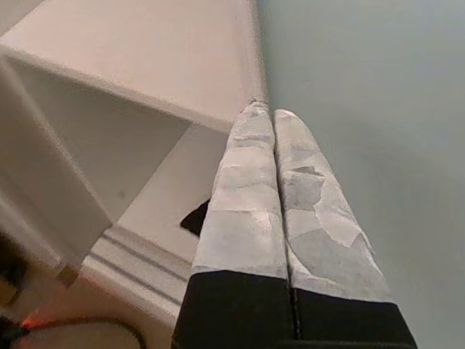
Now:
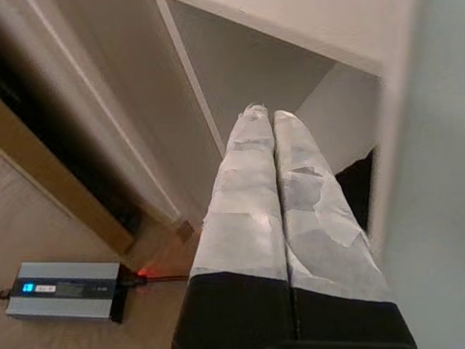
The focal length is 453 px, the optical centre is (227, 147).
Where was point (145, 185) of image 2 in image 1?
[19, 232]
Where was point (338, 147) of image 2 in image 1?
[207, 181]
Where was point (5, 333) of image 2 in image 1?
out of view
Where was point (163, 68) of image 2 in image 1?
[15, 118]
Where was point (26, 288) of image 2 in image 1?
out of view
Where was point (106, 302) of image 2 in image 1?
out of view
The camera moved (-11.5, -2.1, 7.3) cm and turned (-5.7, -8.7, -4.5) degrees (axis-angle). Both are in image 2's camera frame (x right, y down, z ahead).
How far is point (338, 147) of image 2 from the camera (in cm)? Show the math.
In image 1: (207, 181)
Lens distortion: small
Corrected for the turn = (207, 181) rotated by (5.7, 8.7, 4.5) degrees = (275, 137)
Shift in x = 275 - 338 = -63 px
Pixels from centre = 275 - 227 = 48 px
Depth = (focal length · move right - pixels from centre · move ahead) / shift = (453 · (-11.5) - 48 · 7.3) / (-63) = (-5209.5 - 350.4) / (-63) = -5559.9 / (-63) = 88.3 cm
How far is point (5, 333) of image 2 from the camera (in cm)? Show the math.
In image 1: out of view, so can't triangulate
Depth ≈ 91.6 cm
